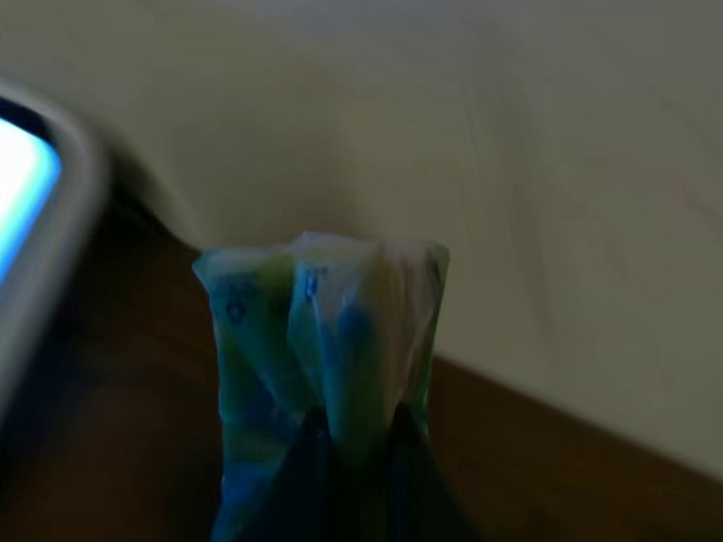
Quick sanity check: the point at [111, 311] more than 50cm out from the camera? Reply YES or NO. NO
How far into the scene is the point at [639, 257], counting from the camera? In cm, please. 22.9cm
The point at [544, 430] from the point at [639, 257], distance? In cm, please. 10.7cm
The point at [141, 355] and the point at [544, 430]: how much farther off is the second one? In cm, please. 6.3cm
